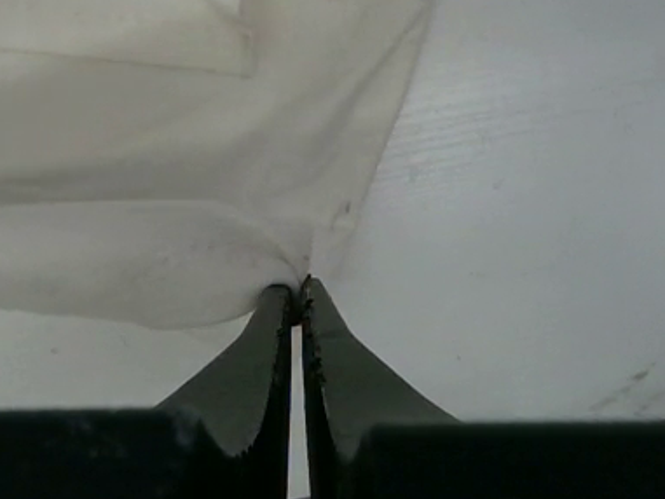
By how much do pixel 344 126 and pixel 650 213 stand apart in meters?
0.151

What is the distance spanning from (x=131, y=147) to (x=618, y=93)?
212 mm

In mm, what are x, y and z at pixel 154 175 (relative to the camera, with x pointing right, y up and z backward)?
(-75, 32, -287)

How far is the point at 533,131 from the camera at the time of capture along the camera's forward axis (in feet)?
0.992

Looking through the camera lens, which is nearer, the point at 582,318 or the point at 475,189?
the point at 475,189

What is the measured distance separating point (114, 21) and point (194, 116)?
0.049 meters

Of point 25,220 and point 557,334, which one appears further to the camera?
point 557,334

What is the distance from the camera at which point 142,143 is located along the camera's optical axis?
283 mm

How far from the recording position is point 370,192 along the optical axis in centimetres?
30.4

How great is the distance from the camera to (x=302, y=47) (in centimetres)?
27.6

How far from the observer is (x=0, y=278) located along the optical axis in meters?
0.270

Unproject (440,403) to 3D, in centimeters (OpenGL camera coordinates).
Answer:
(5.4, -7.6, -35.1)

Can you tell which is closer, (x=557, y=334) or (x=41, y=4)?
(x=41, y=4)

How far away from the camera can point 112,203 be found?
10.88 inches

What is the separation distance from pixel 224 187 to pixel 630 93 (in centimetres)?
18.2

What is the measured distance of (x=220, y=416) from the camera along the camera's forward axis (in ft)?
0.265

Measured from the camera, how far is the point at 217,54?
273 mm

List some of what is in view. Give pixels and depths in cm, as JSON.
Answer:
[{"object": "cloth", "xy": [47, 117], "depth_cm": 27.4}]
